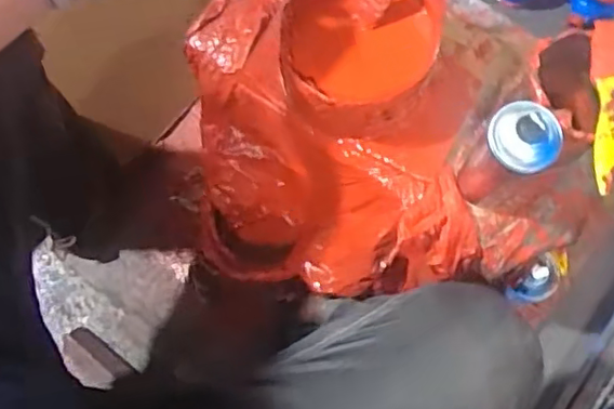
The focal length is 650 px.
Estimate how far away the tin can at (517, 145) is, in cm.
63.2
